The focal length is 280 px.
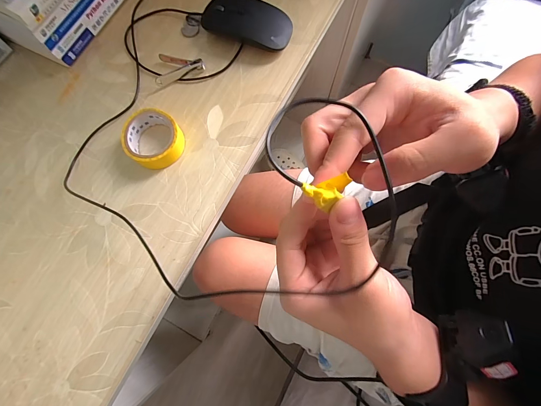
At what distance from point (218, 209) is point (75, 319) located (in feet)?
0.572

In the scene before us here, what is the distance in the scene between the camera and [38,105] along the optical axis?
0.329 m

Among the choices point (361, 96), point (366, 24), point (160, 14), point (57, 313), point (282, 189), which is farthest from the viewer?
point (366, 24)

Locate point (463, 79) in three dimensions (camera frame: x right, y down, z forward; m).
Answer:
(0.412, -0.264, 0.592)

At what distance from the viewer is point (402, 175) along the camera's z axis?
157 millimetres

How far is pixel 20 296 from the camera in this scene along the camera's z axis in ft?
0.911

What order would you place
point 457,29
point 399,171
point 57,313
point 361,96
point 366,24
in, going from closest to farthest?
point 399,171 → point 361,96 → point 57,313 → point 457,29 → point 366,24

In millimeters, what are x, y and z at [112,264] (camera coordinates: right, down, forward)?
(-162, 63, 283)

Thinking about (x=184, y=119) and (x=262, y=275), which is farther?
(x=262, y=275)

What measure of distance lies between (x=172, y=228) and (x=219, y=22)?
0.790 feet

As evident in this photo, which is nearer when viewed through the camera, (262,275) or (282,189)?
(262,275)

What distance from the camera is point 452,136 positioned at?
144 millimetres

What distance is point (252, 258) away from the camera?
41.0 centimetres

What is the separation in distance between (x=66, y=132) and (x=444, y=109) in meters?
0.373

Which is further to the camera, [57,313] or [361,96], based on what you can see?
[57,313]

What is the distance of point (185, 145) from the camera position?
31.3cm

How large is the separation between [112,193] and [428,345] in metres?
0.322

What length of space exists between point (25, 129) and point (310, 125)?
342mm

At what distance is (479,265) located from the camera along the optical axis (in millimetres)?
260

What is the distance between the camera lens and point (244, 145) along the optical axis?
31.4cm

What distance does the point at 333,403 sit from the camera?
17.51 inches

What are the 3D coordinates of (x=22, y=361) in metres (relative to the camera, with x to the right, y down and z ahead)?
(-0.235, 0.150, 0.263)

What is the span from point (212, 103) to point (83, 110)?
0.504 ft
